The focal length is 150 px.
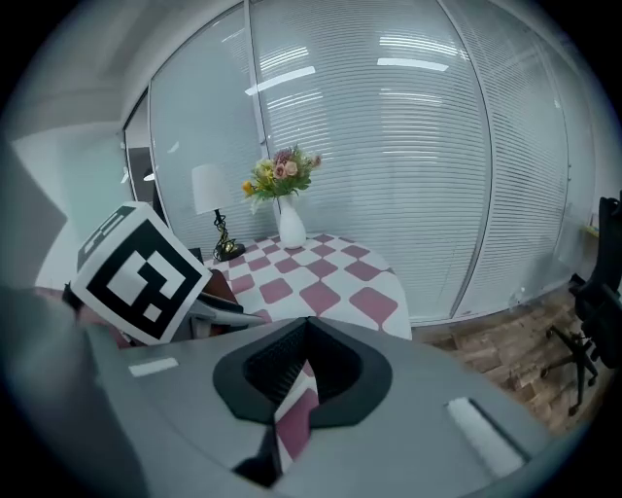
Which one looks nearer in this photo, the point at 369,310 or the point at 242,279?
the point at 369,310

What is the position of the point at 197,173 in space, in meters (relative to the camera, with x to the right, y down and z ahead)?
(-0.401, -0.264, 0.417)

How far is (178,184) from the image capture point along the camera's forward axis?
32.11 inches

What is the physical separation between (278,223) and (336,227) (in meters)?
0.294

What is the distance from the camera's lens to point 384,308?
9.44 inches

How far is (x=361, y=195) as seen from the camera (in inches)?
23.57

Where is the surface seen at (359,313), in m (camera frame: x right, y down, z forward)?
(0.089, 0.119, 0.243)

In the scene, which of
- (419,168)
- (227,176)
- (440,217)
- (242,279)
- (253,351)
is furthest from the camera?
(227,176)

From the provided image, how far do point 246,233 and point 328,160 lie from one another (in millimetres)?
596

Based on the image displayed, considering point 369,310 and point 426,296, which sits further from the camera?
point 426,296

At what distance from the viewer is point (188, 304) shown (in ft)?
0.237

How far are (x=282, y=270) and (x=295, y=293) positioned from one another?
11.6cm

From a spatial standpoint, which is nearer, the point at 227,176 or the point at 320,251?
the point at 320,251

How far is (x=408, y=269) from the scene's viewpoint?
27.01 inches

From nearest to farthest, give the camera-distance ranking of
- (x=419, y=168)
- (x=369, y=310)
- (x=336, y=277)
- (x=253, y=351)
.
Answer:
(x=253, y=351) → (x=369, y=310) → (x=336, y=277) → (x=419, y=168)

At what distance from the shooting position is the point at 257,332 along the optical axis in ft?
0.265

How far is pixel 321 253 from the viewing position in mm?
489

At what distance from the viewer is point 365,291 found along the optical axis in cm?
29.2

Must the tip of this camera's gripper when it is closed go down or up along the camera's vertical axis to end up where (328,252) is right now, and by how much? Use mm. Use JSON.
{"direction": "up", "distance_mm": 36}

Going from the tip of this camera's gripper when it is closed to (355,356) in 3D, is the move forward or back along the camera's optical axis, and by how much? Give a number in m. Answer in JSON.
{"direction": "back", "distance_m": 0.048}

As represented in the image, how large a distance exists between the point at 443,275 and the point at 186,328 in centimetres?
102.8

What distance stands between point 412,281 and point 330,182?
0.685m

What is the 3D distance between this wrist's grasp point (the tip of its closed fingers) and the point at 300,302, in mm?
199

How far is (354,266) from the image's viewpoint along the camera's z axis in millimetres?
382

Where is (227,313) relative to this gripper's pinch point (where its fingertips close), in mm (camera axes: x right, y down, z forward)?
(-70, 9, 14)

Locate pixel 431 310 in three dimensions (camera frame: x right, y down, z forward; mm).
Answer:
(819, 426, 770)

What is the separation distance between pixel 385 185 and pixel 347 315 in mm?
557
